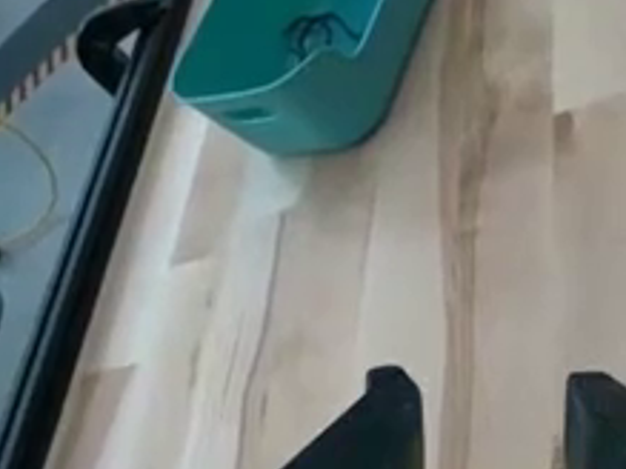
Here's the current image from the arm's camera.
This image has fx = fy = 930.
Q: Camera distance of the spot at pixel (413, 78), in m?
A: Looks like 0.451 m.
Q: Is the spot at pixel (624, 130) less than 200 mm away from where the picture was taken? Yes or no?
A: No.
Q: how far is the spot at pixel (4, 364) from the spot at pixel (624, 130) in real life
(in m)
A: The distance is about 2.119 m.
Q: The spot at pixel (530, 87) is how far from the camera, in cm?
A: About 39.6 cm.
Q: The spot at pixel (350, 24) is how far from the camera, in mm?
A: Roughly 509 mm from the viewpoint.
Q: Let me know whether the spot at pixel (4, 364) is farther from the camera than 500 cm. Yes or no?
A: No.
